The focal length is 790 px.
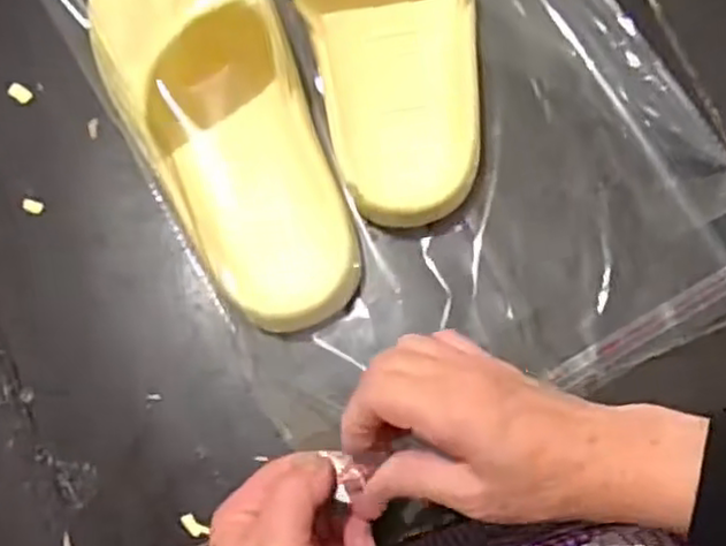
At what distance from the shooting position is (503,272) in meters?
0.436

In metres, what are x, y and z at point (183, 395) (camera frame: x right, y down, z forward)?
(-0.102, 0.071, 0.445)

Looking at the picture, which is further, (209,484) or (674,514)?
(209,484)

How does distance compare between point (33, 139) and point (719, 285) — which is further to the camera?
point (33, 139)

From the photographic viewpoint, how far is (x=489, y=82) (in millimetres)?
463

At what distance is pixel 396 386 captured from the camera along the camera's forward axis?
33.9 cm

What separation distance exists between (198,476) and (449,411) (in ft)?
0.570

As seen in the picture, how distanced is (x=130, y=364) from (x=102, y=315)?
3.5 cm

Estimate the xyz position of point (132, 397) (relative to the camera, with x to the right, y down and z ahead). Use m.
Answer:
(-0.131, 0.072, 0.448)

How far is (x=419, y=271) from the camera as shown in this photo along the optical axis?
442mm

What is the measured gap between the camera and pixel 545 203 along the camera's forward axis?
0.439 meters

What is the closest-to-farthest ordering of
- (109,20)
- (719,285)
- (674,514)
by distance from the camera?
(674,514) < (719,285) < (109,20)

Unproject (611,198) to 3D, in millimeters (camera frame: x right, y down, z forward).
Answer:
(133, -38, 430)

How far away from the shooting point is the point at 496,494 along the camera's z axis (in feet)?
1.054

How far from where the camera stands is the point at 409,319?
0.439m

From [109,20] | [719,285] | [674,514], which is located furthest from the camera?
[109,20]

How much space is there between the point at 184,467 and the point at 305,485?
0.111 meters

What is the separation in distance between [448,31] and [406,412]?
0.705 feet

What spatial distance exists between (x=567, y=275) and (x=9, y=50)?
0.363 metres

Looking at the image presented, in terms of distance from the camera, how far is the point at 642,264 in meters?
0.422

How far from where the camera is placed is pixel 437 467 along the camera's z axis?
327 mm

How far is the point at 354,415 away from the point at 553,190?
6.95 inches
